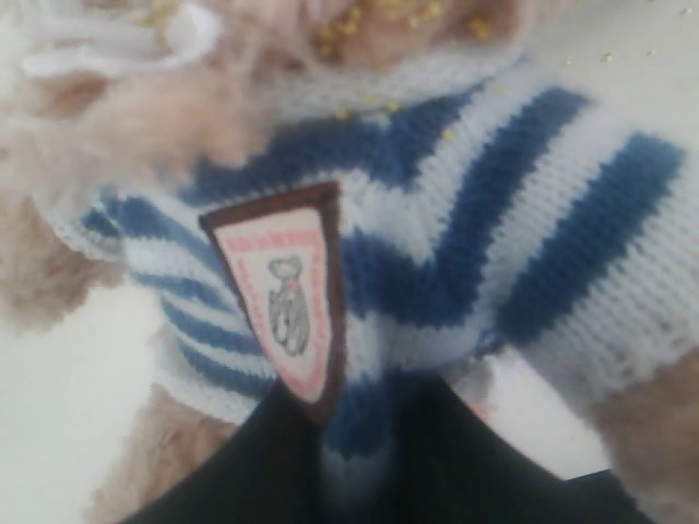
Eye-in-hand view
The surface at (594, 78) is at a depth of 0.238 m.
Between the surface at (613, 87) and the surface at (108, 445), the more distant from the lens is the surface at (108, 445).
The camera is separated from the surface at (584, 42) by 0.234 m.
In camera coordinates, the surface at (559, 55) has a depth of 0.237 m.
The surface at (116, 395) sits 0.320 m from the camera.
